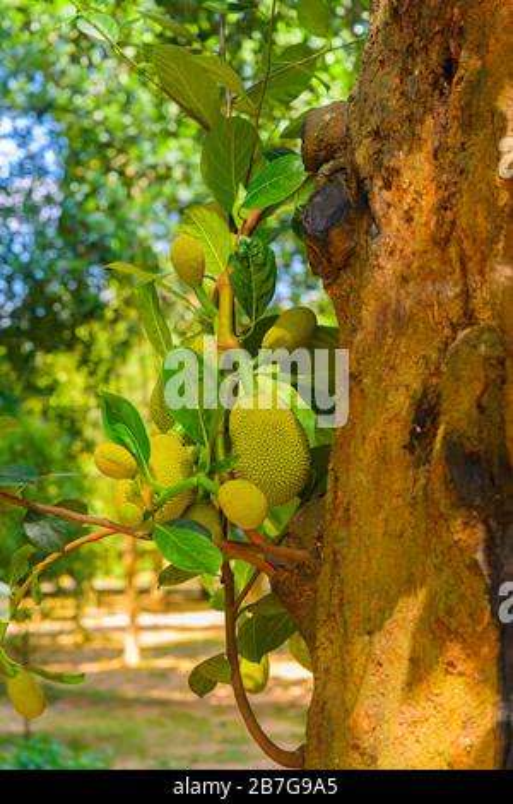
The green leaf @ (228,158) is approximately 7 centimeters in width.
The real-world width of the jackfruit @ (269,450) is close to 11 centimeters.
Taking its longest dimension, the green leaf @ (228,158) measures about 13 centimeters.
